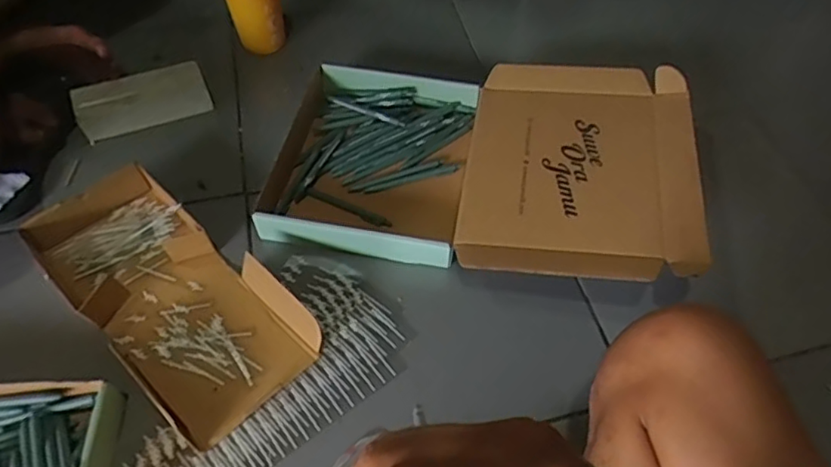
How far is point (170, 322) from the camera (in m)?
0.67
